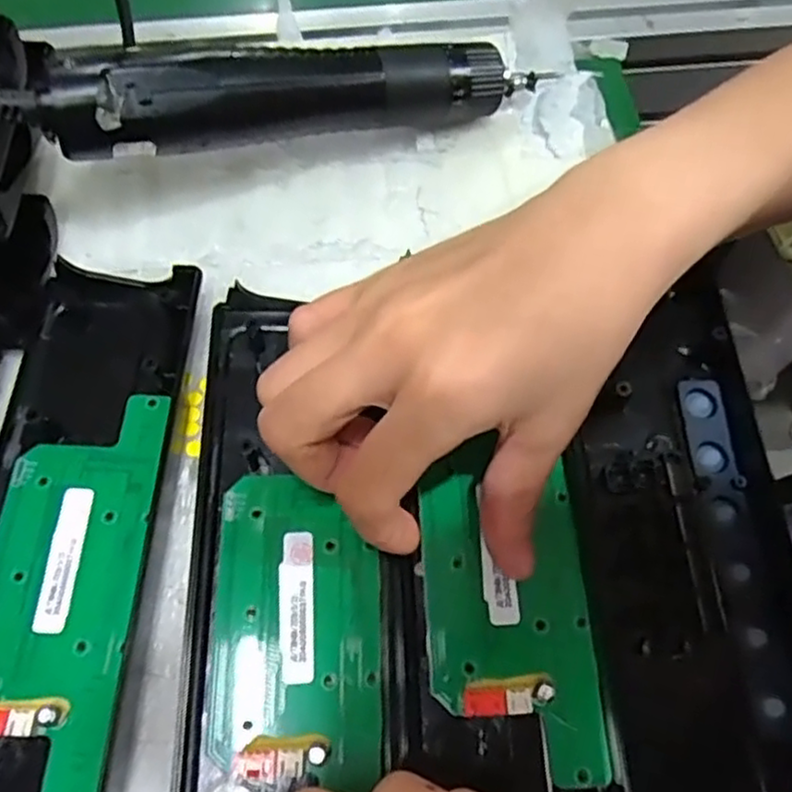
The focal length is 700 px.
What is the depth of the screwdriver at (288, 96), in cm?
29.9
